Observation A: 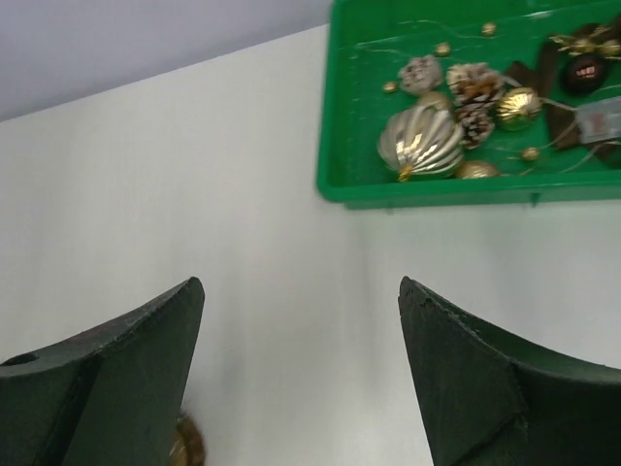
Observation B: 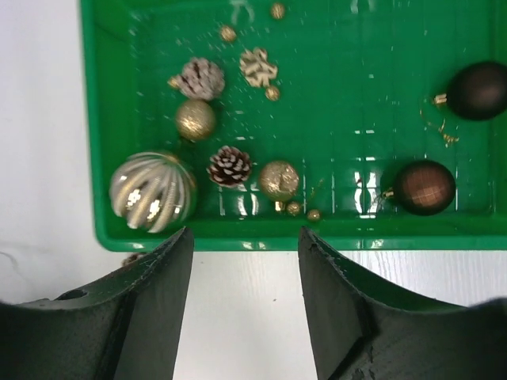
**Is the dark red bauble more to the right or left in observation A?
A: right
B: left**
A

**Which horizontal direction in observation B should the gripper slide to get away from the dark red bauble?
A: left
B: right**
A

